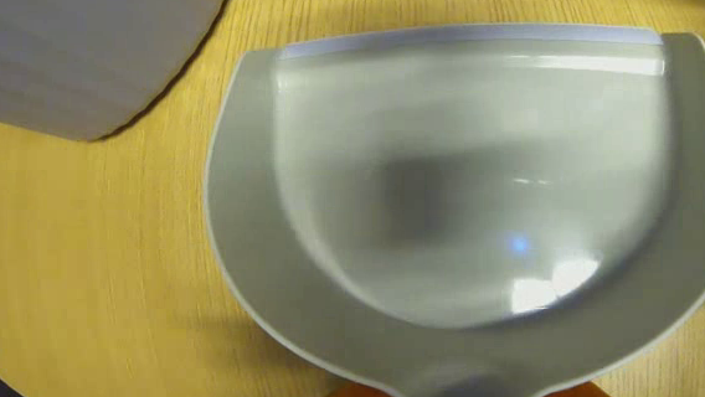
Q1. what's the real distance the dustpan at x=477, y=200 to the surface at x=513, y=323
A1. 5.3 centimeters

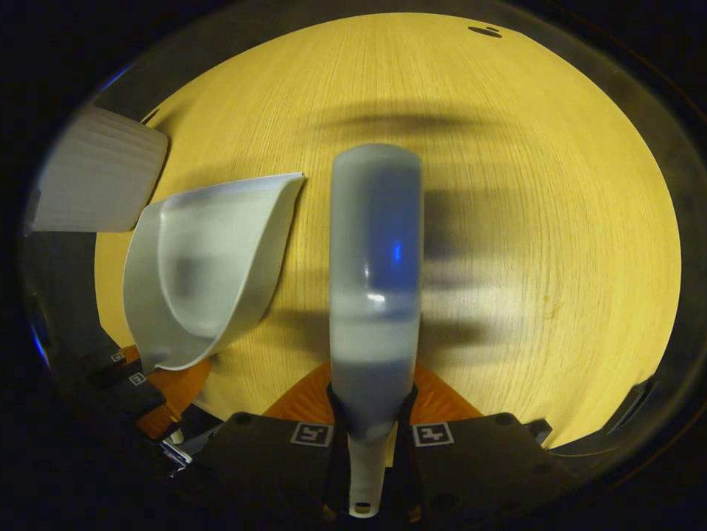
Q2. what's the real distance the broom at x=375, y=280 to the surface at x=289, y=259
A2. 8.6 centimeters

